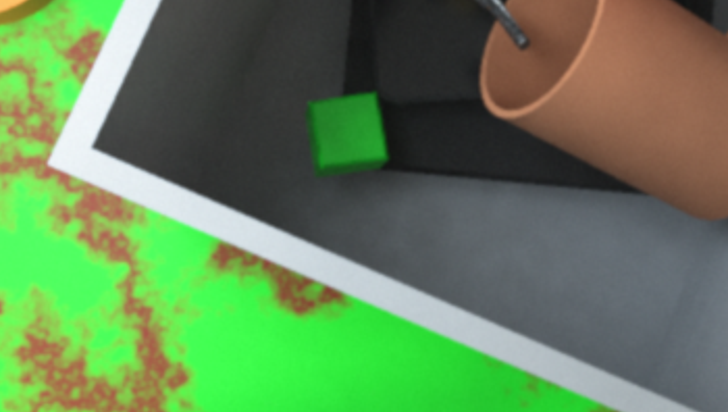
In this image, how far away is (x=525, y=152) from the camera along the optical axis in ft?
1.78

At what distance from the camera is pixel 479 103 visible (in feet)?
1.78

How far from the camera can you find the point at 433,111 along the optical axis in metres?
0.54

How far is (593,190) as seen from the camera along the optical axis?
22.46 inches

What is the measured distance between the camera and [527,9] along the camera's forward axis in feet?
1.58

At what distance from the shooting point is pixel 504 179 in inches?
22.02
